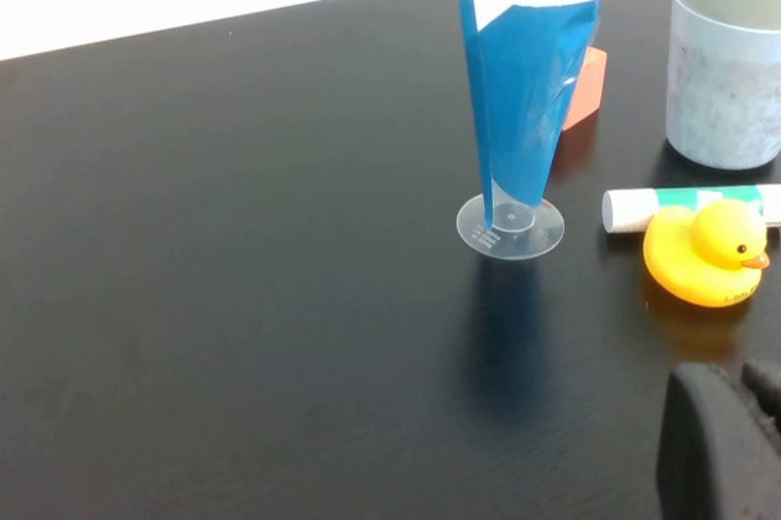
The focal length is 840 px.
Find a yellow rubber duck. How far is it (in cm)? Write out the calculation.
Pixel: (707, 257)
Edge pixels: (646, 264), (765, 246)
Size in the image = √((765 − 646)² + (264 − 246)²) = 120 px
True size ≈ 4.9 cm
Depth = focal length × true size ÷ size in the image = 840 × 4.9 ÷ 120 = 34.3 cm
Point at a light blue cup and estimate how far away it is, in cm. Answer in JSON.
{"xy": [529, 8], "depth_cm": 32.1}
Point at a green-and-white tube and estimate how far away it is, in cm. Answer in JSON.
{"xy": [627, 208], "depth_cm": 39.4}
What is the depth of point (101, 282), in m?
0.377
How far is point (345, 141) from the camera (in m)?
0.474
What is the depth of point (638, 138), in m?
0.478
